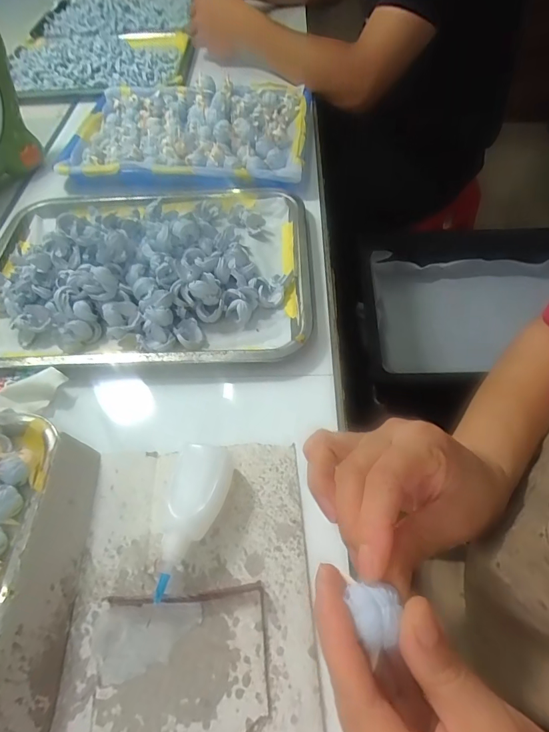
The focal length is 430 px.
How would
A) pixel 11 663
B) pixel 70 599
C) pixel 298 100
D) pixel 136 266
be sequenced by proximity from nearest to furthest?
1. pixel 11 663
2. pixel 70 599
3. pixel 136 266
4. pixel 298 100

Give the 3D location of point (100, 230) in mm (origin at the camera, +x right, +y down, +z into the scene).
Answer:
(-182, -143, 452)

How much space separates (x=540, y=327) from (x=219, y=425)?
28.7 cm

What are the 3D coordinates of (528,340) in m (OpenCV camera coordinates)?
(0.206, -0.021, 0.350)

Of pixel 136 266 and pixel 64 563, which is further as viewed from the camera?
pixel 136 266

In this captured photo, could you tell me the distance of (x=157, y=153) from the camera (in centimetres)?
58.1

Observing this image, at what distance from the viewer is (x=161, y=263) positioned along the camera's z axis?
42.8cm

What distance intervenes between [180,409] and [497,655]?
28.8 centimetres

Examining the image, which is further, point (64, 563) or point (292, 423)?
point (292, 423)

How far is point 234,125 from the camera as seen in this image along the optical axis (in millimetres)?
590

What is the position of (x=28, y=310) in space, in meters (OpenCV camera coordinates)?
(-0.238, -0.054, 0.415)

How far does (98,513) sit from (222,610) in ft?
0.381

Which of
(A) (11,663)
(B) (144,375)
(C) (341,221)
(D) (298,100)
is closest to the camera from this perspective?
(A) (11,663)

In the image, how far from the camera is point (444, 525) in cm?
21.8

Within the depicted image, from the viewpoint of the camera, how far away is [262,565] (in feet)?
0.966

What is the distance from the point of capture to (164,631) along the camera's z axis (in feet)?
0.888

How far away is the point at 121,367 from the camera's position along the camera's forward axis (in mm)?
388

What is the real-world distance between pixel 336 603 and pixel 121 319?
0.318 metres

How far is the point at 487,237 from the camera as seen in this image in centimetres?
75.7

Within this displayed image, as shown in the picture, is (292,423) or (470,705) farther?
(292,423)

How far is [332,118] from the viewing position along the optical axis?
87.2 centimetres

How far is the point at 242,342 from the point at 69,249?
0.665ft

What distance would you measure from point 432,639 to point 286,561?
13.7 centimetres
